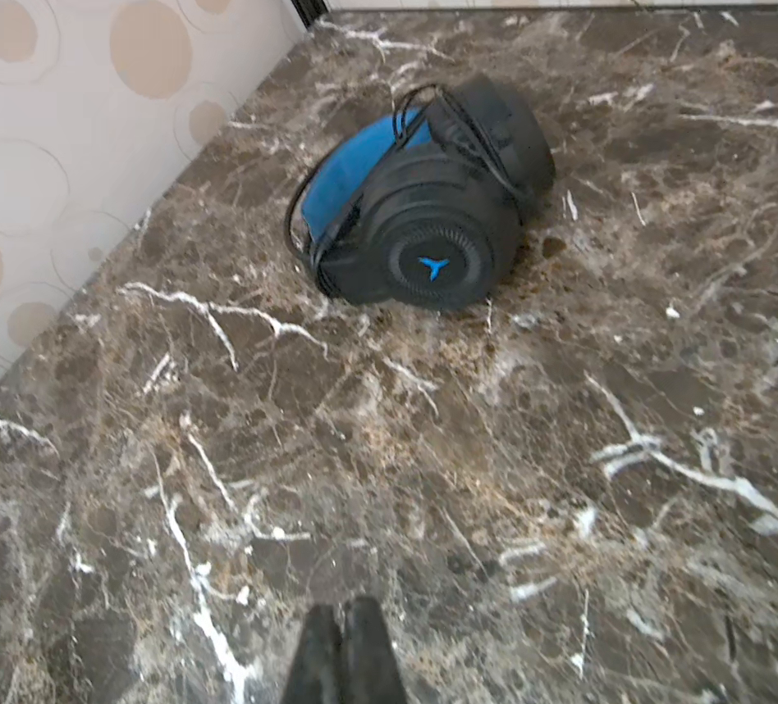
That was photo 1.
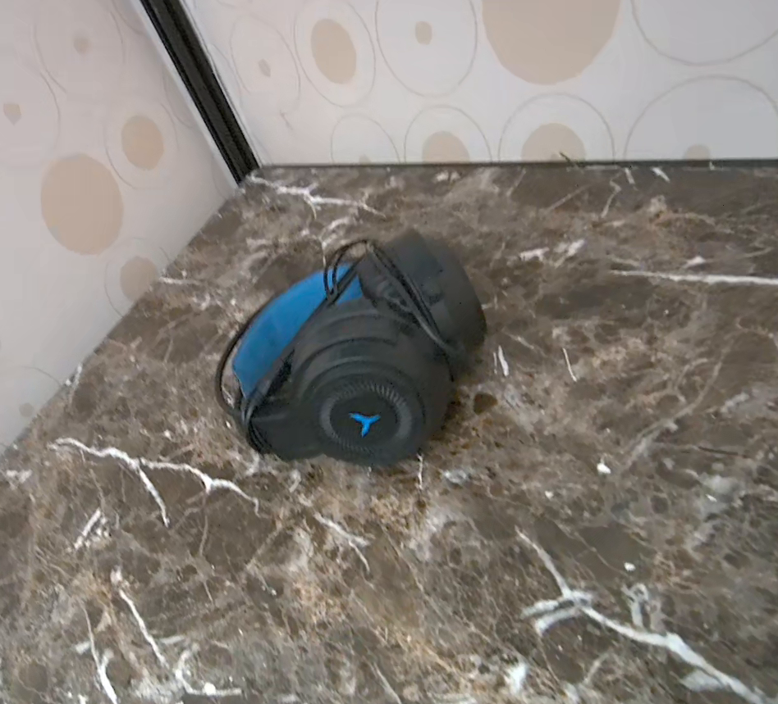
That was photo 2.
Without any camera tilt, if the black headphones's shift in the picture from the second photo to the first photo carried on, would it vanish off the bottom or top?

top

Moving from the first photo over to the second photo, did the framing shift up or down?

up

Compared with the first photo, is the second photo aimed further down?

no

